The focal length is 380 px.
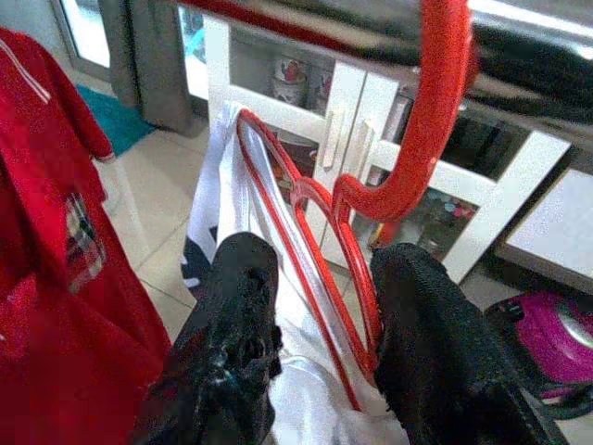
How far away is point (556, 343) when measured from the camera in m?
0.867

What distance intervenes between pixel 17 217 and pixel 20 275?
0.155 feet

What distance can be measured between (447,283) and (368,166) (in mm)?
761

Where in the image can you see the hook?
(435, 111)

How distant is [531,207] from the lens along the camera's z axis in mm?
737

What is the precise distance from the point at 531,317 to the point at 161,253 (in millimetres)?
994

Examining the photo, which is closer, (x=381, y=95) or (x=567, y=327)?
(x=381, y=95)

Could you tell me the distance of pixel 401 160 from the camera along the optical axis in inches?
2.57

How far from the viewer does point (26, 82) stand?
29.2 centimetres

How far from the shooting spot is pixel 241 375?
0.061 m

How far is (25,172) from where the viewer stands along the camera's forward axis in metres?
0.278

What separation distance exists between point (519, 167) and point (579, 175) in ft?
0.320

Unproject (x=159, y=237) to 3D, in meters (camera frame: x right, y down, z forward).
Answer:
(-0.416, 0.058, 1.130)

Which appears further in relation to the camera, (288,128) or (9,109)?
(288,128)

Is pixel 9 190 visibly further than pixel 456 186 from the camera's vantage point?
No

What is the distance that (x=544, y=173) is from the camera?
26.01 inches

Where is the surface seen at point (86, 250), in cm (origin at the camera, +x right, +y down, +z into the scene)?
(-21.8, 3.3, 38.5)

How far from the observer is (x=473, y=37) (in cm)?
6.3
